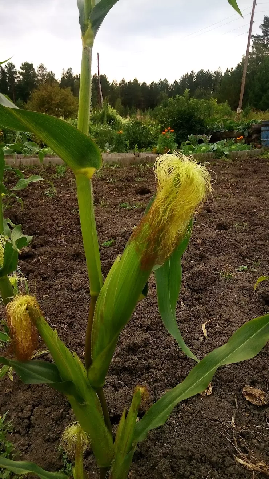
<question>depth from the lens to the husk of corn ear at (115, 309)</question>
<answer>0.43 meters</answer>
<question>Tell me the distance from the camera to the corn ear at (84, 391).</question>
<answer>0.48 meters</answer>
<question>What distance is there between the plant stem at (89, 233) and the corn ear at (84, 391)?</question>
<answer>0.21 meters</answer>
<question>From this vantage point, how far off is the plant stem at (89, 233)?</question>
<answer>0.45 meters</answer>
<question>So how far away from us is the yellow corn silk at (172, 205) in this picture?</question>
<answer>0.41 meters</answer>
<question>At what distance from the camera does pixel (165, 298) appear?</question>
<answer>0.51 meters</answer>
